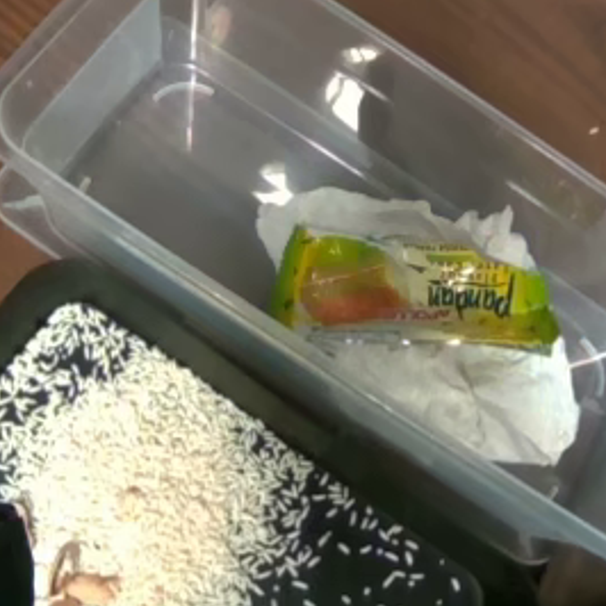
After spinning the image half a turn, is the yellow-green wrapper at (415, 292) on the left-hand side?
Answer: yes
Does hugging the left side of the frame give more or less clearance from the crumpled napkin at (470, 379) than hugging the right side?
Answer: more
